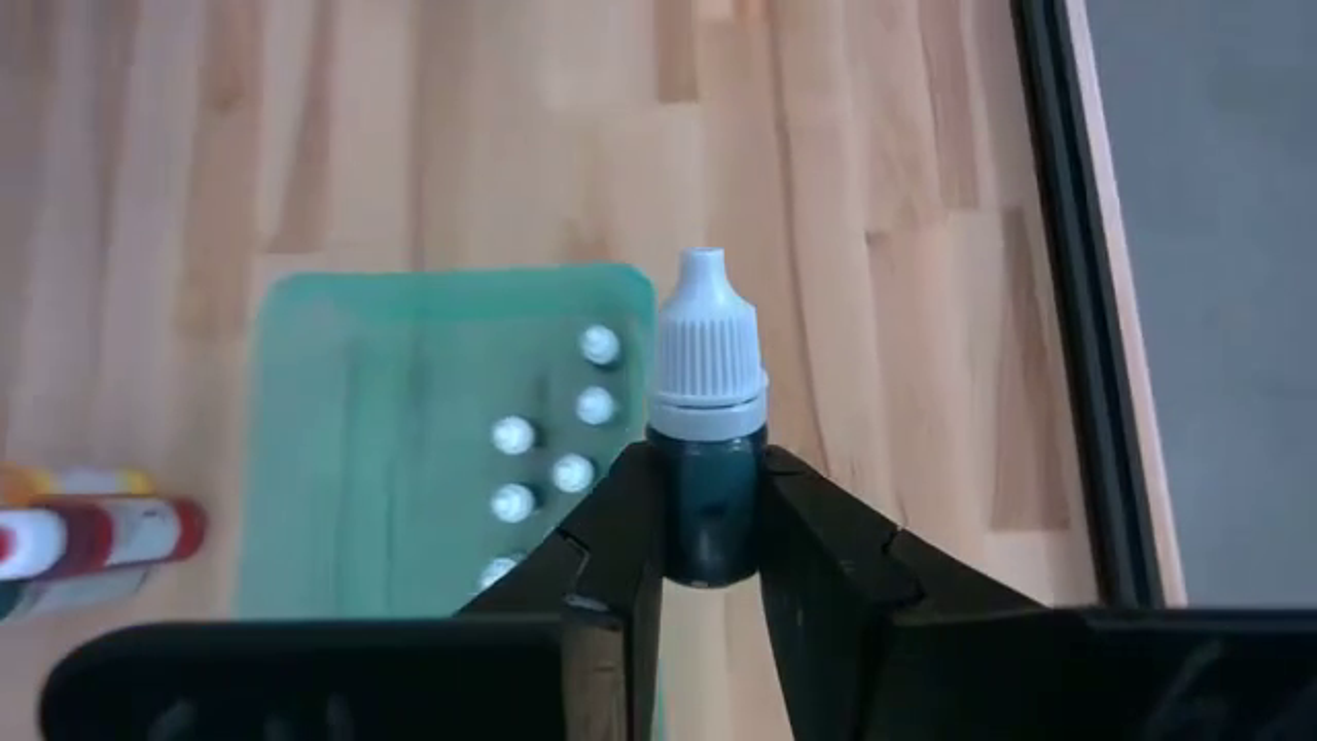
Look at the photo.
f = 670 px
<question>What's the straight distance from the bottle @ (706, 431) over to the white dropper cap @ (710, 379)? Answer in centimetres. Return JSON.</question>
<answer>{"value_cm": 0.7}</answer>
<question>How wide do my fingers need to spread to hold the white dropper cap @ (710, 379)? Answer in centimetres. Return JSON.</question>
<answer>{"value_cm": 1.4}</answer>
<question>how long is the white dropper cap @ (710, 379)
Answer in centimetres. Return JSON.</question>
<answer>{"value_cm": 2.7}</answer>
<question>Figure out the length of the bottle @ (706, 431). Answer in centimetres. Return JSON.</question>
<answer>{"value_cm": 4.7}</answer>
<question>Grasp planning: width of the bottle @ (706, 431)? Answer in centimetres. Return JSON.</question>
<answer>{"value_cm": 1.6}</answer>
